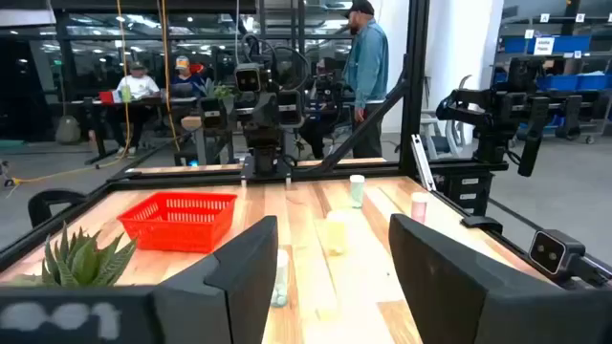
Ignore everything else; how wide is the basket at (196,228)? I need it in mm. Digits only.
163

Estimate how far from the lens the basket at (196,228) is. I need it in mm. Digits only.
444

